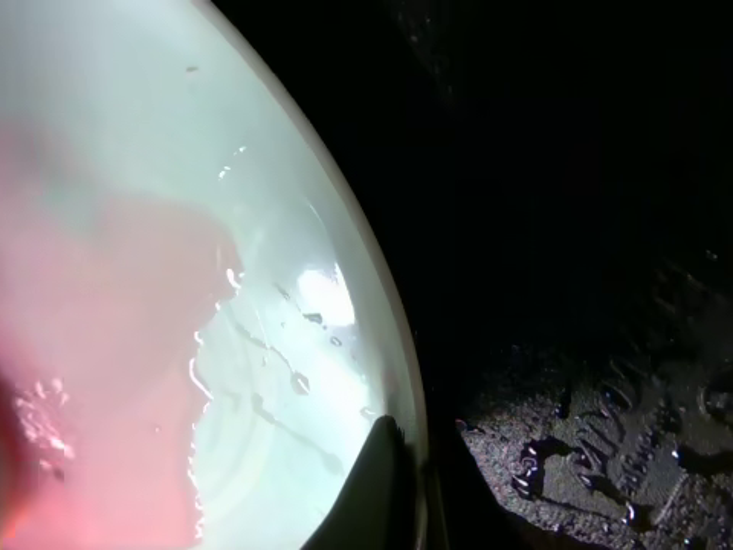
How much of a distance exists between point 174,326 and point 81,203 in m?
0.032

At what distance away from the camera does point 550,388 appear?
3.61 inches

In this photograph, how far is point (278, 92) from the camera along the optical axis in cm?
8.8

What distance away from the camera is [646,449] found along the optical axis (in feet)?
0.297

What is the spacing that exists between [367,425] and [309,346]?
20mm

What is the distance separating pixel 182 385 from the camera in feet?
0.393

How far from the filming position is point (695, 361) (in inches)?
3.24

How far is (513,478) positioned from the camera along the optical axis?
0.101 m

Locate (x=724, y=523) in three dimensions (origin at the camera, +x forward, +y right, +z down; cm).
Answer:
(9.1, 7.0, 4.8)

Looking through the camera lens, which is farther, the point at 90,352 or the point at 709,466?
the point at 90,352

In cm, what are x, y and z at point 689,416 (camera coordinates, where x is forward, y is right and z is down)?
(8.6, 5.9, 2.6)

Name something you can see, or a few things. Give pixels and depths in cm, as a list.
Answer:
- plate (147, 182): 10.2 cm

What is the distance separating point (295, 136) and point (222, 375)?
57 millimetres

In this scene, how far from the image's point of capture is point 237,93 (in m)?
0.090

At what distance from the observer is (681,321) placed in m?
0.081

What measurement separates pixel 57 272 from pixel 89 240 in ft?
0.043

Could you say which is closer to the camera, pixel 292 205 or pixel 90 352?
pixel 292 205
